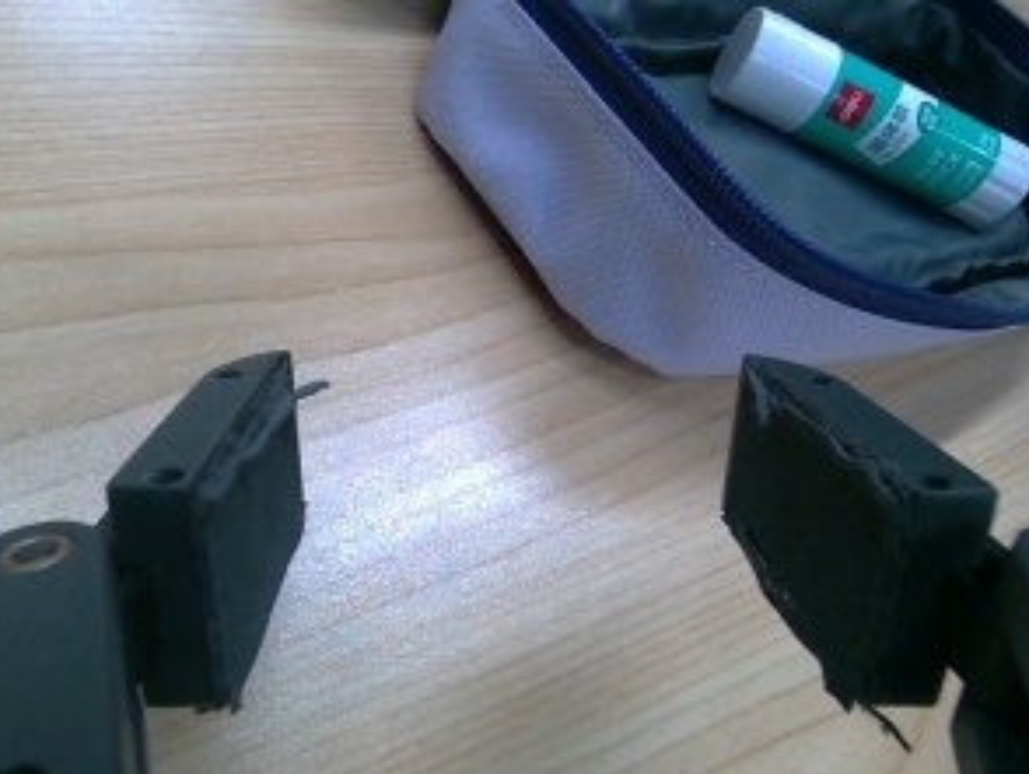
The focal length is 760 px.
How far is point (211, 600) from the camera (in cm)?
7.1
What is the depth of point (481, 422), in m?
0.140
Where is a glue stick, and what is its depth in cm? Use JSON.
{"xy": [873, 113], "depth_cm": 21.1}
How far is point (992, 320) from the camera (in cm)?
14.8
